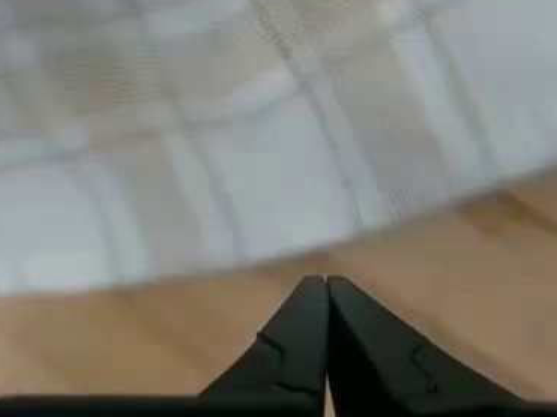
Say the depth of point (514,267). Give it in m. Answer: 0.142
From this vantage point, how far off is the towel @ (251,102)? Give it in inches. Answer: 6.2
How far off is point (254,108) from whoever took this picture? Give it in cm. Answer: 15.7
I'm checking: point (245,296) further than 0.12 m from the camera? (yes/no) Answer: yes
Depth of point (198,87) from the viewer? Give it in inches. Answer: 6.4
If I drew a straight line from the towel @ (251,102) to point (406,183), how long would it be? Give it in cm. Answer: 5.5
